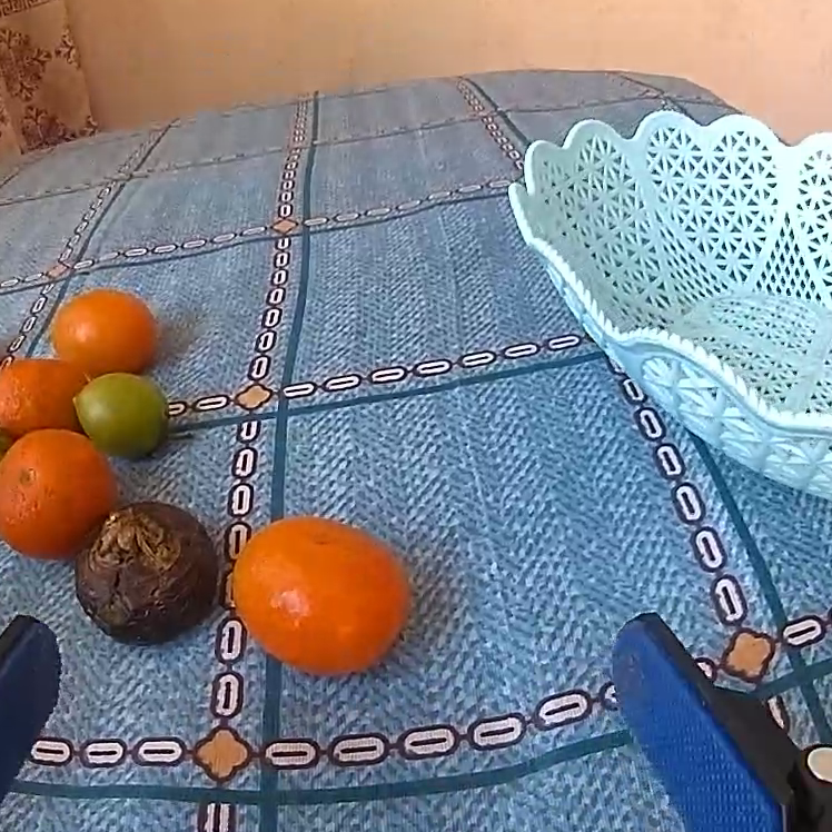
Nudging the dark brown fruit at x=149, y=573 so it sits further from the image's vertical centre line means moving it which way, right or left?
Left.
Tapping the dark brown fruit at x=149, y=573 on its left edge sends it which way, away from the centre or toward the centre of the image?
Toward the centre.
